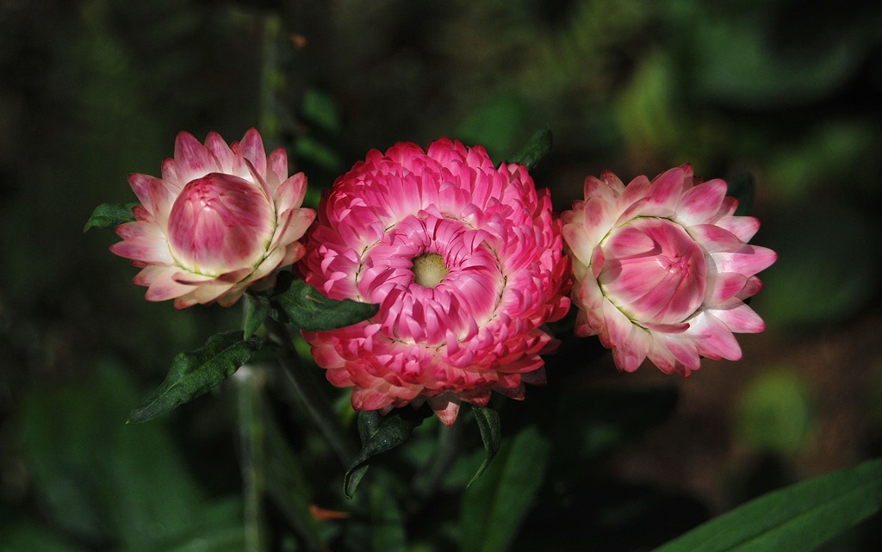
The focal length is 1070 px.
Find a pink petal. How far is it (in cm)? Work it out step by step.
Location: (744, 260)
Endpoints: (713, 263), (777, 257)
Apparent span = sqrt((777 - 713)**2 + (263 - 257)**2) = 64 px
True span ~ 1.3 cm
Depth = focal length * true span / apparent span = 1070 * 1.3 / 64 = 21.7 cm
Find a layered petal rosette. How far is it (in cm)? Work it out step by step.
Location: (438, 279)
Endpoints: (438, 141), (438, 416)
Apparent span = 416 - 141 = 275 px
True span ~ 5.4 cm
Depth = focal length * true span / apparent span = 1070 * 5.4 / 275 = 21.0 cm
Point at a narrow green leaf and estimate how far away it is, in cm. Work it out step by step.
Location: (197, 373)
Endpoints: (129, 420), (257, 338)
Apparent span = sqrt((257 - 129)**2 + (420 - 338)**2) = 152 px
True span ~ 2.9 cm
Depth = focal length * true span / apparent span = 1070 * 2.9 / 152 = 20.4 cm
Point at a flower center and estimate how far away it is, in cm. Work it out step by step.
Location: (654, 270)
Endpoints: (612, 232), (694, 310)
Apparent span = sqrt((694 - 612)**2 + (310 - 232)**2) = 113 px
True span ~ 2.3 cm
Depth = focal length * true span / apparent span = 1070 * 2.3 / 113 = 21.8 cm
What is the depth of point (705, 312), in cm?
22.1
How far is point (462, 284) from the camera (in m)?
0.208
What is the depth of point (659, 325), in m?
0.214
